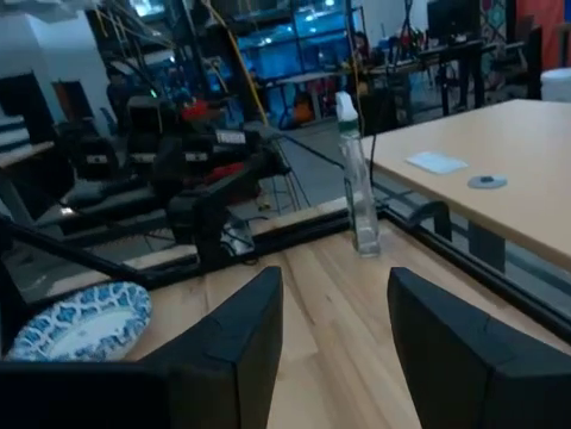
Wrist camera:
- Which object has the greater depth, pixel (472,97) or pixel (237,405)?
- pixel (472,97)
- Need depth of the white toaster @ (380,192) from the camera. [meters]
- not in the image
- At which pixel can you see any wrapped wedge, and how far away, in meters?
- not in the image
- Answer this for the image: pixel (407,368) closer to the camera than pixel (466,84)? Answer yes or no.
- yes
